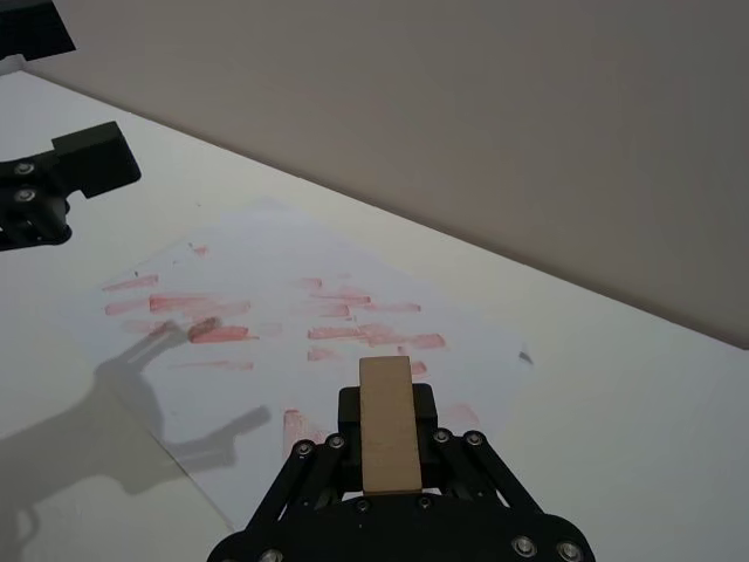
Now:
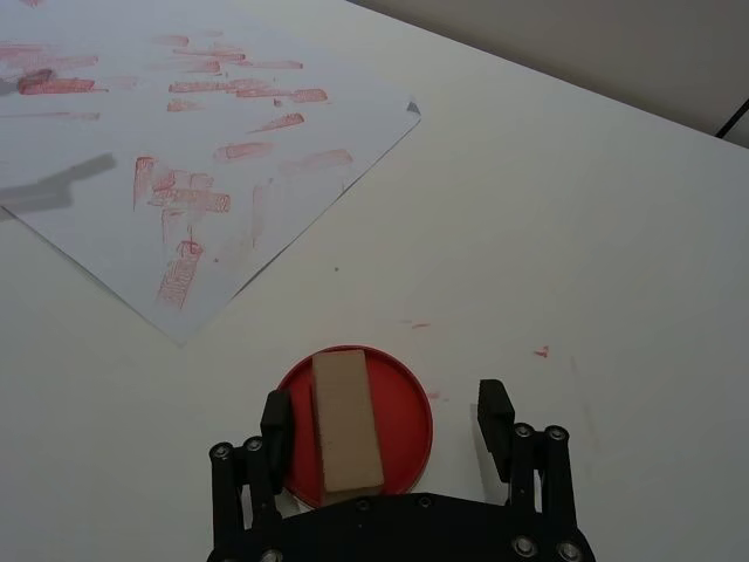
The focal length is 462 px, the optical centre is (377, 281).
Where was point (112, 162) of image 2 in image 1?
[267, 415]
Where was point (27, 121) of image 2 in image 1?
[196, 371]
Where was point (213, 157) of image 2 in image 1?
hidden
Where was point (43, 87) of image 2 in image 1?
[208, 335]
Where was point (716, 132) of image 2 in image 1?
out of view
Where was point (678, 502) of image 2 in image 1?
out of view
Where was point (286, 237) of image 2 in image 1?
hidden
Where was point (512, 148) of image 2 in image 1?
[621, 398]
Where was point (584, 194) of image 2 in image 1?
[702, 455]
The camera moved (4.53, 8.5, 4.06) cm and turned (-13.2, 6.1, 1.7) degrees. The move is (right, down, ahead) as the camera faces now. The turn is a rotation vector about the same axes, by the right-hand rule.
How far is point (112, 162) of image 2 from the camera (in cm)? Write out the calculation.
Match in image 1: (267, 415)
Lens distortion: small
With the camera's turn undone = (267, 415) rotated by (13.2, -6.1, -1.7) degrees = (221, 311)
Parallax in y = 311 - 162 = 149 px
Pixels from centre = 311 - 281 = 30 px
Depth = (focal length * move down - pixels from centre * move ahead) / parallax = (462 * 8.5 - 30 * 4.06) / 149 = (3927 - 121.8) / 149 = 3805.2 / 149 = 25.5 cm
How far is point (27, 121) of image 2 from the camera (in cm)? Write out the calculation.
Match in image 1: (196, 371)
Lens distortion: small
With the camera's turn undone = (196, 371) rotated by (13.2, -6.1, -1.7) degrees = (142, 271)
Parallax in y = 271 - 121 = 150 px
Pixels from centre = 271 - 281 = -10 px
Depth = (focal length * move down - pixels from centre * move ahead) / parallax = (462 * 8.5 - (-10) * 4.06) / 150 = (3927 - (-40.6)) / 150 = 3967.6 / 150 = 26.5 cm
